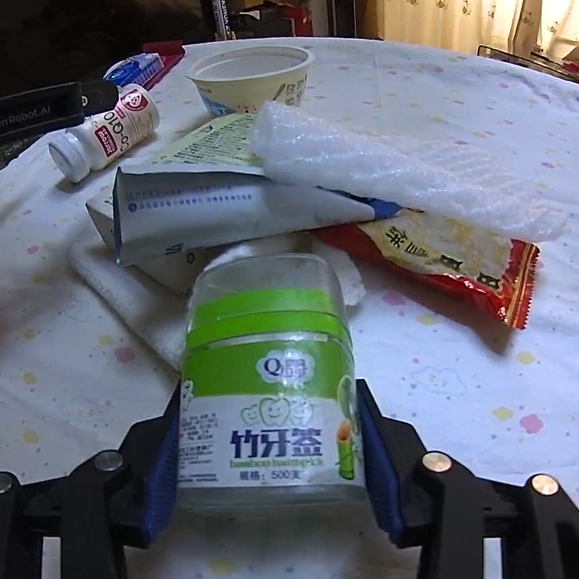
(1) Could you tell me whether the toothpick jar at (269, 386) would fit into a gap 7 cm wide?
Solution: yes
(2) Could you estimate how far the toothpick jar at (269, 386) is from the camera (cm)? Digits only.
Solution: 8.5
